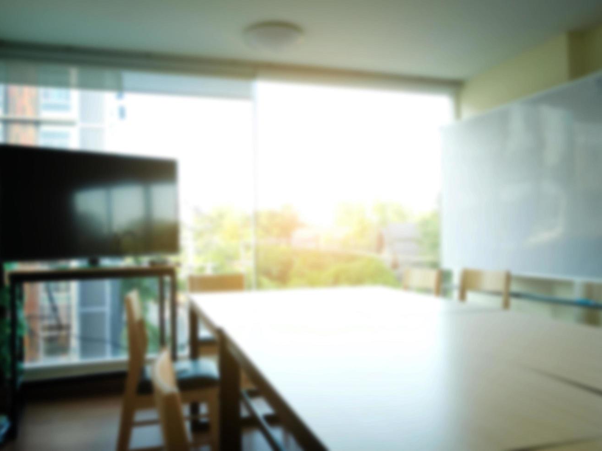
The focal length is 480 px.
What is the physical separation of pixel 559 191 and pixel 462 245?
45.0 inches

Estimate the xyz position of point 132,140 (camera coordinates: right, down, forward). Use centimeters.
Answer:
(-144, -73, 412)

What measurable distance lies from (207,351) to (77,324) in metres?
1.11

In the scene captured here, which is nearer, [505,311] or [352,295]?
[505,311]

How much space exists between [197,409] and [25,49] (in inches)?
121

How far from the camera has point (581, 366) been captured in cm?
130

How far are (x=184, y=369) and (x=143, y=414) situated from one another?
113cm

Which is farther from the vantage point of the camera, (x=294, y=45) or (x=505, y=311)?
(x=294, y=45)

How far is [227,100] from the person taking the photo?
4401 mm

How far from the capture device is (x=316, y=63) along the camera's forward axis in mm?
4371

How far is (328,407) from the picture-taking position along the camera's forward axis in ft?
3.32

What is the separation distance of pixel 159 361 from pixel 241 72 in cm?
367

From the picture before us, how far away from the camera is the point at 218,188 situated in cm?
439

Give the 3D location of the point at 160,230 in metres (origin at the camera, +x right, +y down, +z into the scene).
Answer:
(-1.09, 0.04, 3.73)

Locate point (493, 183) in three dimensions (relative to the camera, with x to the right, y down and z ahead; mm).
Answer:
(1660, -364, 4155)

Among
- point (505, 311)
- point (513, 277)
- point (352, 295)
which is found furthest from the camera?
point (513, 277)

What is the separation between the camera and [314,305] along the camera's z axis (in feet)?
8.20

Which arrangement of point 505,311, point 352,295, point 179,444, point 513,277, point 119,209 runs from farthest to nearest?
point 513,277 → point 119,209 → point 352,295 → point 505,311 → point 179,444

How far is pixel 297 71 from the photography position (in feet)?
14.8

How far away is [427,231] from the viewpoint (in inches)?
201

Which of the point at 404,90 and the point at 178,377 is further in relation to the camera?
the point at 404,90

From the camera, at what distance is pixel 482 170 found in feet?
14.0

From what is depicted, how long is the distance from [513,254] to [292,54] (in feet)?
8.17
